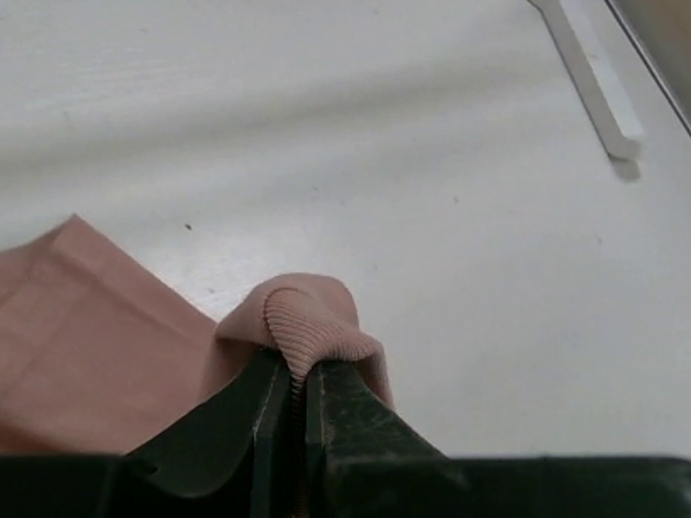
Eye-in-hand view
### Given pixel (278, 219) and the shirt @ (38, 330), return the one closer to the camera.
the shirt @ (38, 330)

### nearer the camera? pixel (541, 49) or pixel (226, 295)
pixel (226, 295)

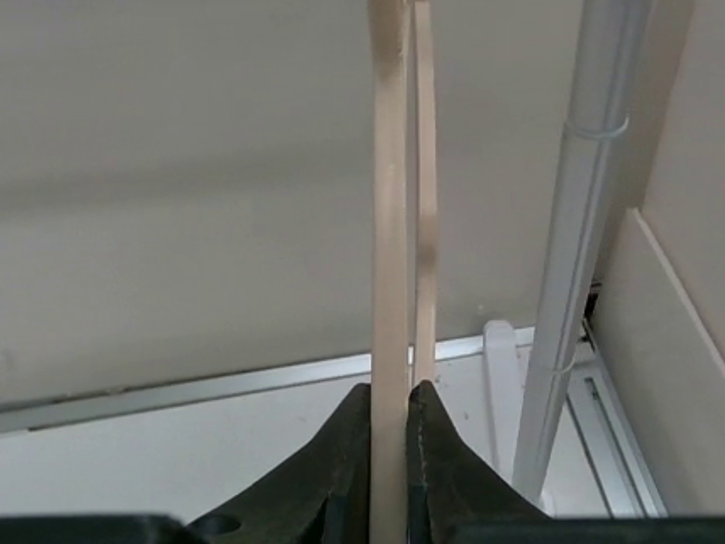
### Given pixel (107, 273) and pixel (392, 416), return the one closer to the camera.
pixel (392, 416)

### nearer the camera? pixel (261, 241) or pixel (612, 153)
pixel (612, 153)

